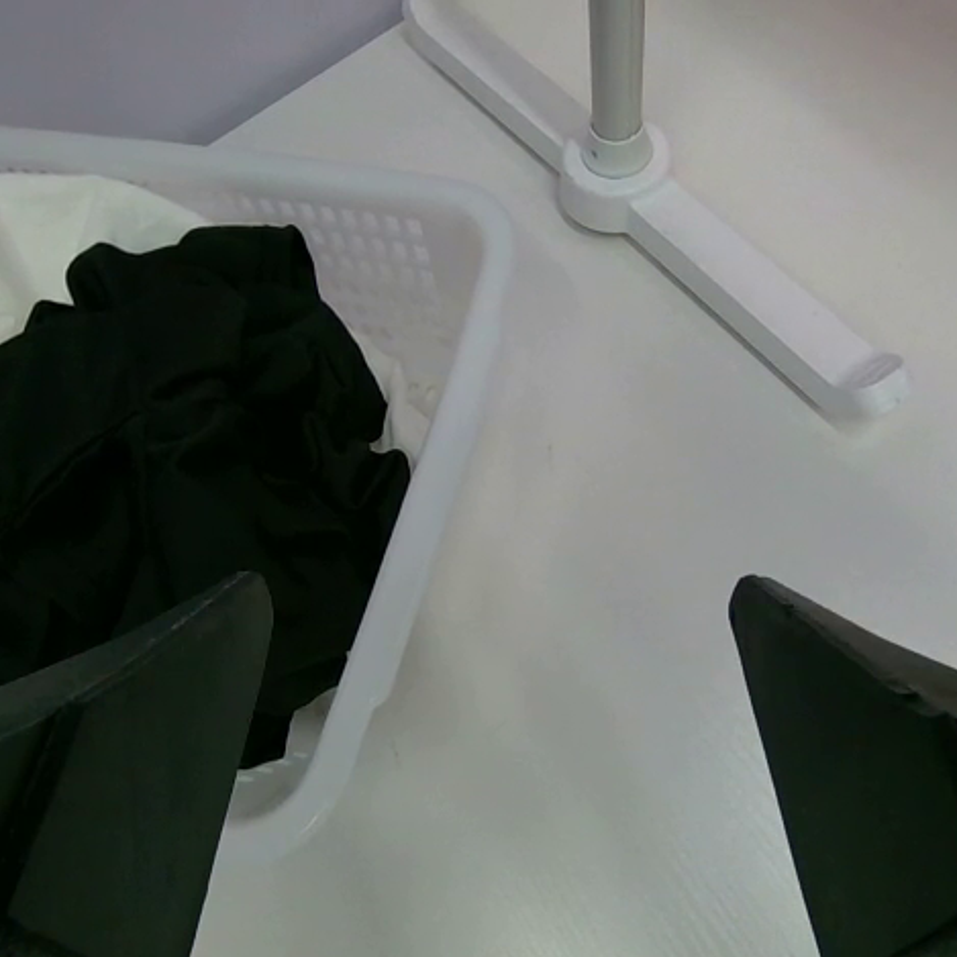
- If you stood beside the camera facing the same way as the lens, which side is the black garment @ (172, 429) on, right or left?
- left
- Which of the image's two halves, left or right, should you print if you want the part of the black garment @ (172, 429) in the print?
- left
